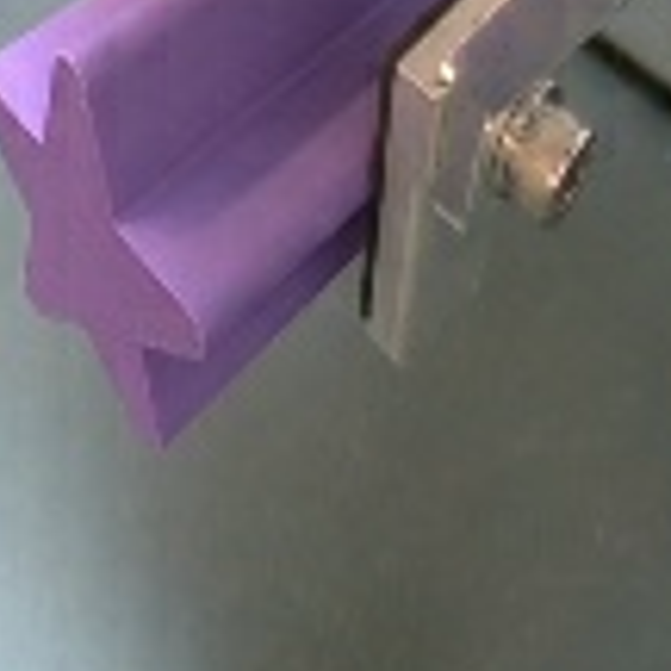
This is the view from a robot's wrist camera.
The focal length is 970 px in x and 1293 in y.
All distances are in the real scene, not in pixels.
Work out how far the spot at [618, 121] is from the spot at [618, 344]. 2.5in
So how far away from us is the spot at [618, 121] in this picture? 11.6in
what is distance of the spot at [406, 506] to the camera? 9.0in
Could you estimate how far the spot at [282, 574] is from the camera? 8.5in
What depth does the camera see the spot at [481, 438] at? 9.4in
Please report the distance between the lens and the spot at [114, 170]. 4.4in
